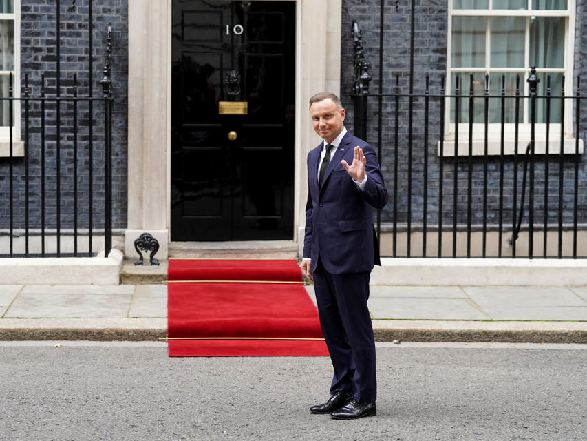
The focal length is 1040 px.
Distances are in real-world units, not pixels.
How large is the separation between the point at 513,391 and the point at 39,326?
3447 millimetres

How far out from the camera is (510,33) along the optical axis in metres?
10.8

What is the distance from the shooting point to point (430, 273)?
30.5 feet

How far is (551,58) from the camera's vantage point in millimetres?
10833

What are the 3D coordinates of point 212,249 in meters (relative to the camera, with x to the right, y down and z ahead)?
(-0.79, 0.28, 10.13)

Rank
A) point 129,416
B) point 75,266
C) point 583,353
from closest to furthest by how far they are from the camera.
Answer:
point 129,416, point 583,353, point 75,266

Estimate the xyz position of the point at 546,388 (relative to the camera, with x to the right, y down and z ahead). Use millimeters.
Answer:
(1556, 1034, 6415)

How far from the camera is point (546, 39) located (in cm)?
1080

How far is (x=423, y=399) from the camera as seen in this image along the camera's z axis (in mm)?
6125

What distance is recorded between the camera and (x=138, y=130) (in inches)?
389

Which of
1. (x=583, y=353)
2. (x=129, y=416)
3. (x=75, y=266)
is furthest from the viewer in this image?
(x=75, y=266)

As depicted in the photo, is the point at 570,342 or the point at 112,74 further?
the point at 112,74

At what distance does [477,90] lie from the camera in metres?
10.7

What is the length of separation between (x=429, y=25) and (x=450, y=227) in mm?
2017

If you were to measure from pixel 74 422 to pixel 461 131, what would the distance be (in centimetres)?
615

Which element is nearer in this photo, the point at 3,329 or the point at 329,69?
the point at 3,329

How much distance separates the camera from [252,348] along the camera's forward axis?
24.4 feet

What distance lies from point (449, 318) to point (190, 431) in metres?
3.26

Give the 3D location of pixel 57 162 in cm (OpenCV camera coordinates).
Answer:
(-209, -52, 921)

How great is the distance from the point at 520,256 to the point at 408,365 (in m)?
3.79

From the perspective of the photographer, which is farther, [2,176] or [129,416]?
[2,176]

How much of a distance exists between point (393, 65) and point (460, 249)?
194cm

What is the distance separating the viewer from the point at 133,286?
30.4 ft
